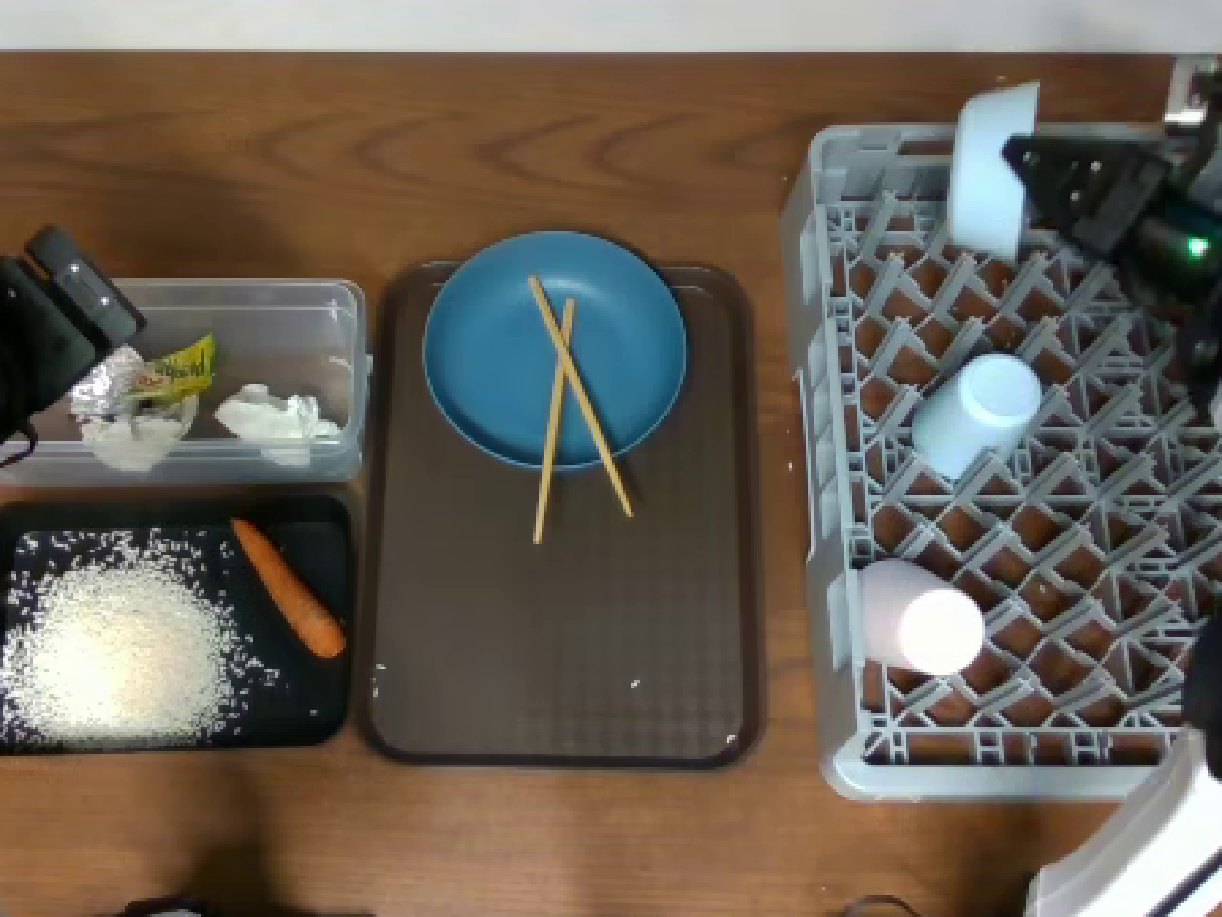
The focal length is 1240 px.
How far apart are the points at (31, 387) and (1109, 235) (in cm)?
61.7
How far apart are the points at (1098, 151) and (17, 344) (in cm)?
64.5
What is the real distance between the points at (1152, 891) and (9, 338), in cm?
61.0
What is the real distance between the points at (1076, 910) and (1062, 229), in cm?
41.1
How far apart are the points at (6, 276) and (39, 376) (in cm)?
5.0
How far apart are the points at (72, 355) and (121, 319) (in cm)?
3.1
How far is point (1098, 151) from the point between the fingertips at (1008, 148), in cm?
5.9
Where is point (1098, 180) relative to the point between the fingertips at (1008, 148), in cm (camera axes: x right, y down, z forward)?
4.2, 3.1, -3.8
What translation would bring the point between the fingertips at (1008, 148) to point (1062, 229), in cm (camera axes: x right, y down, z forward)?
2.1, 6.1, -3.4
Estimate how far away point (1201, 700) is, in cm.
53.7
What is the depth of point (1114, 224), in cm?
75.0
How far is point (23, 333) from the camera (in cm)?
60.4
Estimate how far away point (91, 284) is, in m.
0.623
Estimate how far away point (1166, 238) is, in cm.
75.1
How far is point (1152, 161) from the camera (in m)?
0.733
